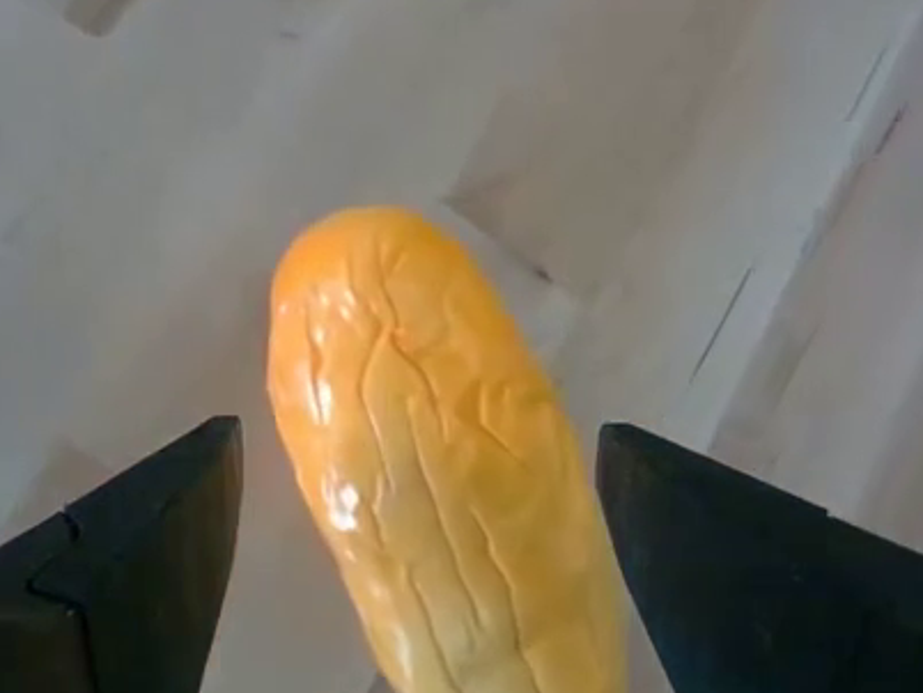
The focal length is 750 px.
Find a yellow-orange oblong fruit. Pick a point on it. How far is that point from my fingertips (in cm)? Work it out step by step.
Where the fingertips would meet: pixel (424, 451), depth ≈ 11.0 cm
Yellow-orange oblong fruit: pixel (423, 425), depth ≈ 12.1 cm
Forward = object depth − fingertip depth = 12.1 − 11.0 = 1.1 cm
Right of the fingertips ≈ 0.1 cm
Down from the fingertips ≈ -0.2 cm
Straight-line distance = √(forward² + right² + down²) = √(1.1² + 0.1² + (-0.2)²) = 1.1 cm
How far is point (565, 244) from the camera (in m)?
0.18
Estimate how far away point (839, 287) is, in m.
0.20
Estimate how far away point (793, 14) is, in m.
0.20
